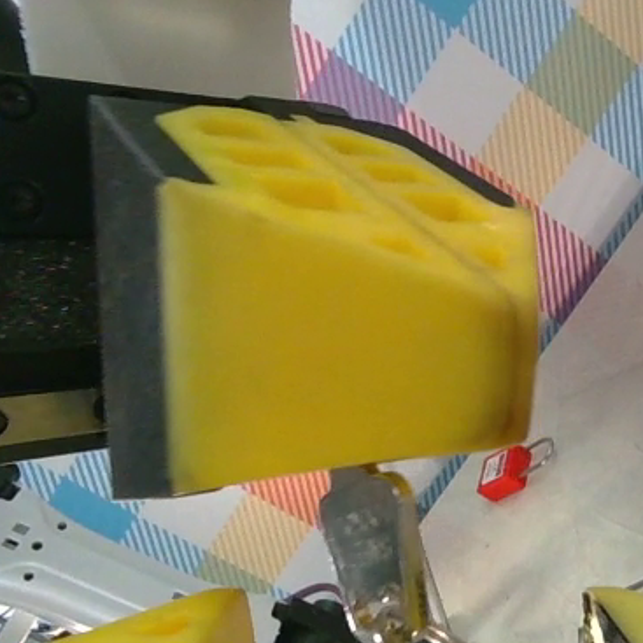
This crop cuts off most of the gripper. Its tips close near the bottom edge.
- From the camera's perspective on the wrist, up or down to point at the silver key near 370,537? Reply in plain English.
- Camera frame says up.
